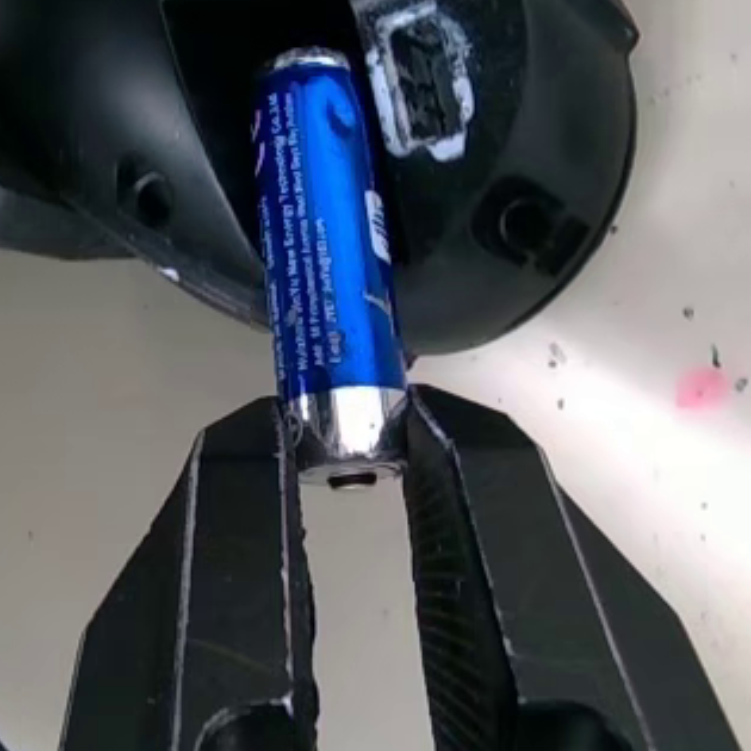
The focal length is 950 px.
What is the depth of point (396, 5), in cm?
10.0
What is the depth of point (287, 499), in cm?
7.8
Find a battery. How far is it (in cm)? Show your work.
Location: (325, 241)
Opposite edges: (305, 51), (353, 478)
Apparent span = √((353 - 305)² + (478 - 51)²) = 430 px
True span ≈ 4.7 cm
Depth = focal length · true span / apparent span = 950 · 4.7 / 430 = 10.4 cm
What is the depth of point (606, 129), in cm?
10.3
